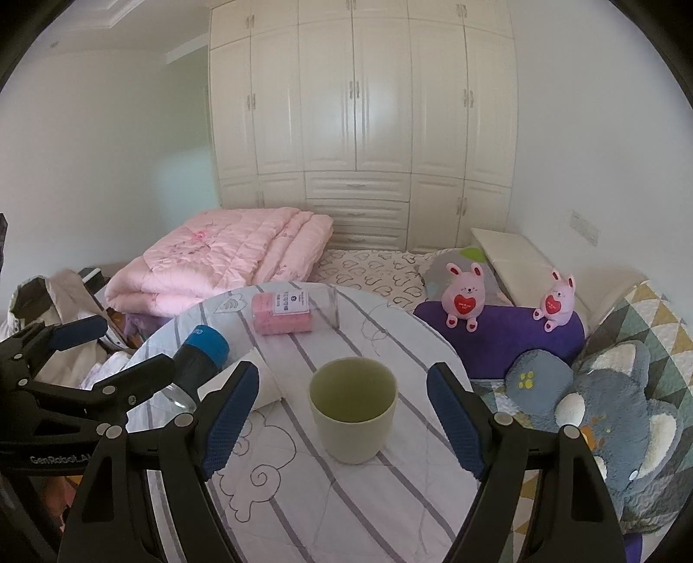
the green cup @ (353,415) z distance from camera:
0.27 m
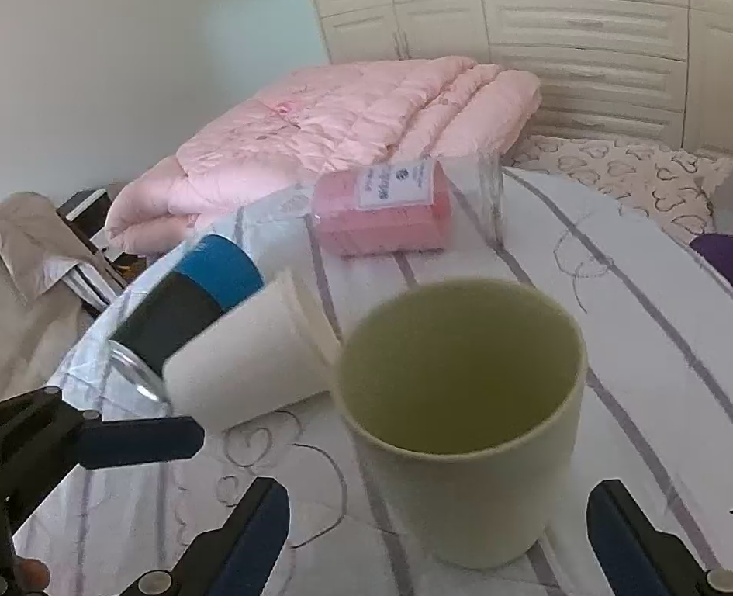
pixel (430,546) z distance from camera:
0.17 m
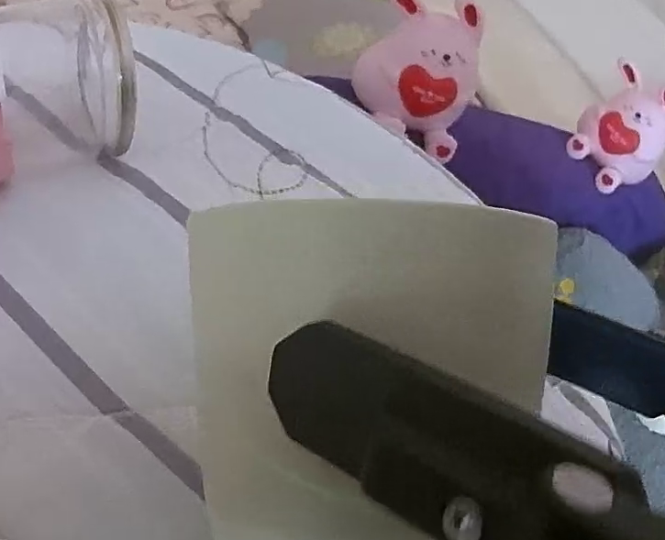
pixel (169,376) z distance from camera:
0.16 m
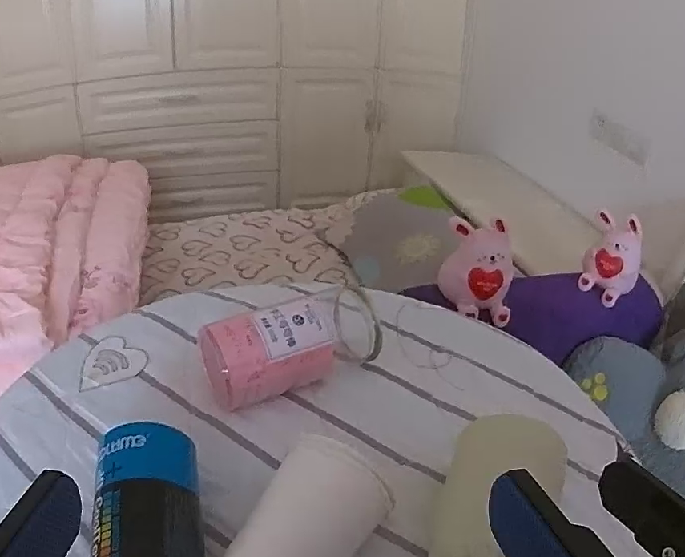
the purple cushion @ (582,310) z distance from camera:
0.80 m
